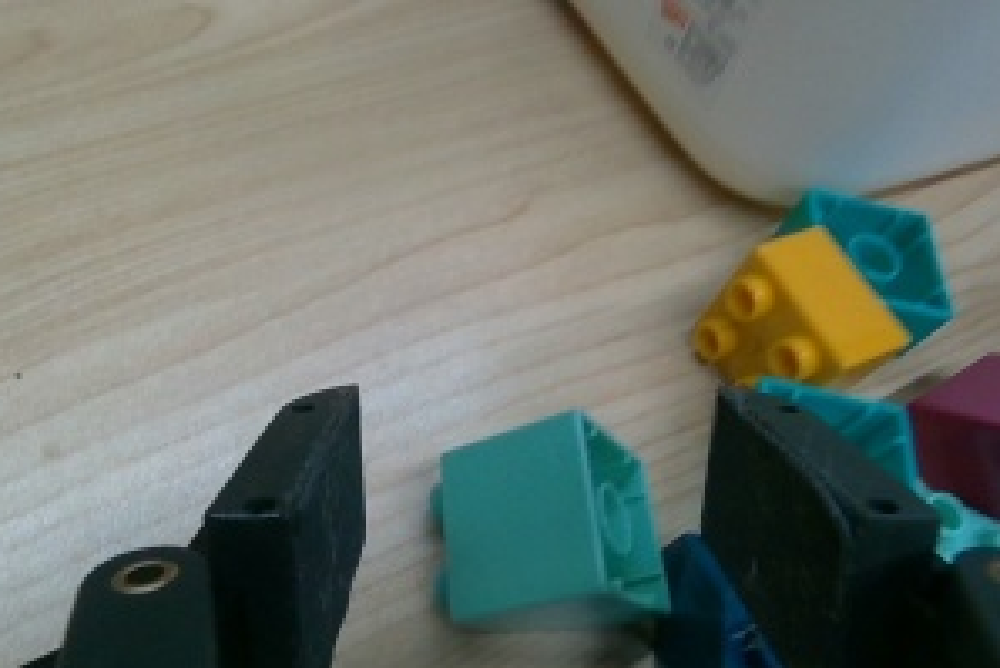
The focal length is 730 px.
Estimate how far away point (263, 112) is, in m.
0.186
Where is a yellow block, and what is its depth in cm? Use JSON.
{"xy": [800, 307], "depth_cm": 14.5}
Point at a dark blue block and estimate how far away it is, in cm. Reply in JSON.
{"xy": [703, 646], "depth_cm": 12.6}
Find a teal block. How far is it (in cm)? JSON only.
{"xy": [890, 260], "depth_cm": 17.1}
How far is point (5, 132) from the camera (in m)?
0.169
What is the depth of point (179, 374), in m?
0.149
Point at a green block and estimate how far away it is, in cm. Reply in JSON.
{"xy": [545, 518], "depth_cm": 12.0}
